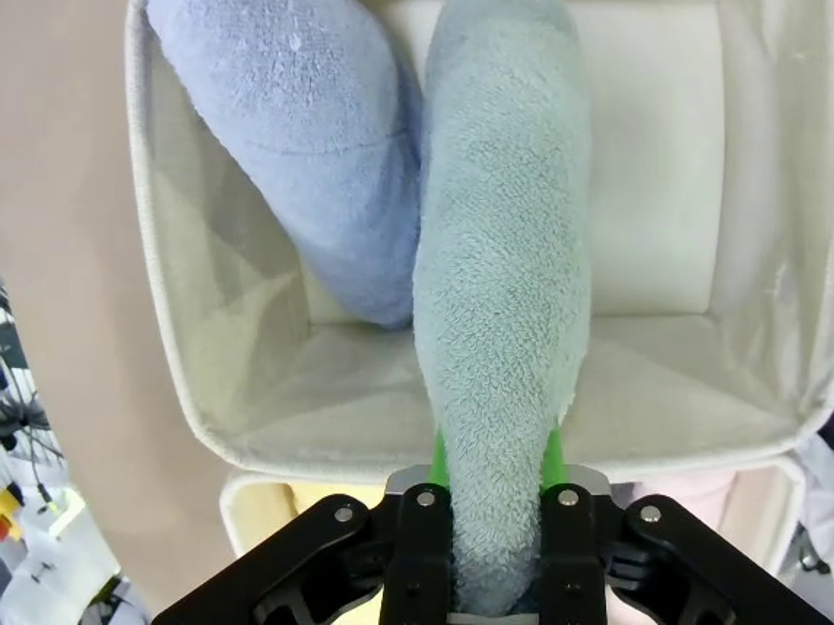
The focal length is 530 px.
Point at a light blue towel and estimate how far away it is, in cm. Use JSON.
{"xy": [501, 260], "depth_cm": 12.7}
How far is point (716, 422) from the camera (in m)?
0.211
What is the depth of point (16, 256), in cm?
32.8
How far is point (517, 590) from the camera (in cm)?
9.0
